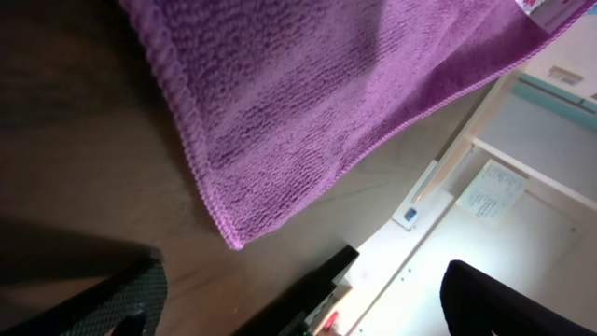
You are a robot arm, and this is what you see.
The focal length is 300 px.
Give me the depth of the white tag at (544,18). around 18 centimetres
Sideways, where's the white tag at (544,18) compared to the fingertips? right 15 centimetres
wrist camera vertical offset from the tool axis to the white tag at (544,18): up 7 centimetres
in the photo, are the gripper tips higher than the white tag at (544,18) no
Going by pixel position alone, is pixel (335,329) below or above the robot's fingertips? below
